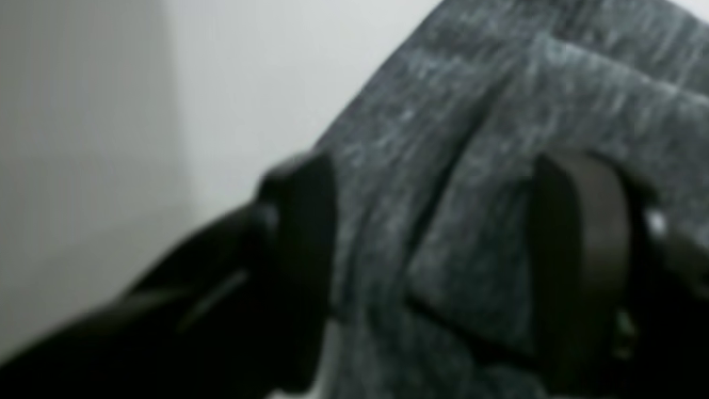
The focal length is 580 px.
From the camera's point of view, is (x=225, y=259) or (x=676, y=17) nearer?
(x=225, y=259)

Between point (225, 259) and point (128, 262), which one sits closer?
point (225, 259)

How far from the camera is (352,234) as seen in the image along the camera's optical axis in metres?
0.136

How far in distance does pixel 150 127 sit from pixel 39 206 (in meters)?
0.034

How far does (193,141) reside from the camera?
0.519 ft

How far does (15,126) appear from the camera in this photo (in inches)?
6.56

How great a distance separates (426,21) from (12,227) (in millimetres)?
119

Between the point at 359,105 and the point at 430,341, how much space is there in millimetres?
62

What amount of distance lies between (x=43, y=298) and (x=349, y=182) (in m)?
0.084

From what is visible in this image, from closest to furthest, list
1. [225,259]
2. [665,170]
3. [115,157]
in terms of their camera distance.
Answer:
[225,259]
[665,170]
[115,157]

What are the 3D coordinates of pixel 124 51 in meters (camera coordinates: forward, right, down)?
(0.165, -0.060, -0.039)

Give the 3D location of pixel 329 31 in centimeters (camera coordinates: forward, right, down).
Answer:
(15.7, -0.6, -4.4)

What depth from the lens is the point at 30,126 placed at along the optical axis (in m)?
0.166

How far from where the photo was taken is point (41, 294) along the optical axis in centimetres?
15.8

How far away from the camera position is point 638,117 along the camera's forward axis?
0.128 metres

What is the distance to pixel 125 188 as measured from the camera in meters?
0.159

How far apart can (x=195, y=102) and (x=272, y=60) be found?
23 mm

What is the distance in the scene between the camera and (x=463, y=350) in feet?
0.414

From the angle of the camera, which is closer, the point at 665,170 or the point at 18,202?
the point at 665,170

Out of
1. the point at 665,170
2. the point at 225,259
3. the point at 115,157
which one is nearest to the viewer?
the point at 225,259

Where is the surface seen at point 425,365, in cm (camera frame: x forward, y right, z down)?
(12.9, 1.6, 3.8)

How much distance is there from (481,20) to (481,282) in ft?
0.225

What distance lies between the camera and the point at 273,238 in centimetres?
8.8
